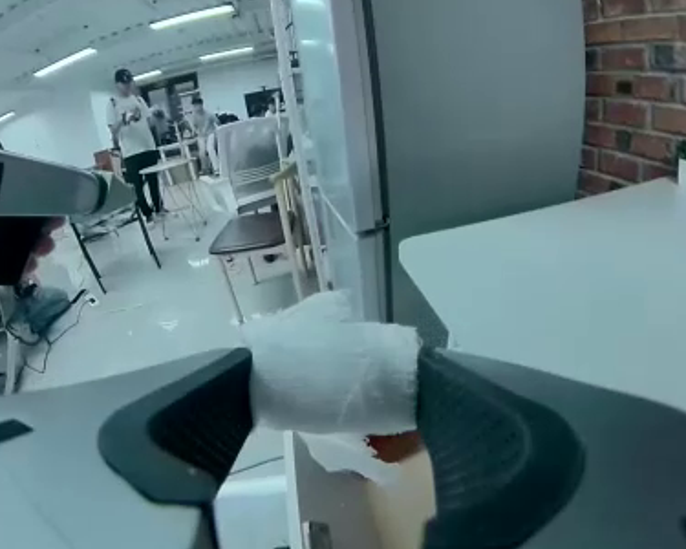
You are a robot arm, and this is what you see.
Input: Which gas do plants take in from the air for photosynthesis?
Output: carbon dioxide
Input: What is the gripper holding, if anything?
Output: a crumpled white tissue or cloth
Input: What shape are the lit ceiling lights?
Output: long and narrow
Input: Camera-to-grey refrigerator located at (454, 28) range?
Output: 29.1 cm
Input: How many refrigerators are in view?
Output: one
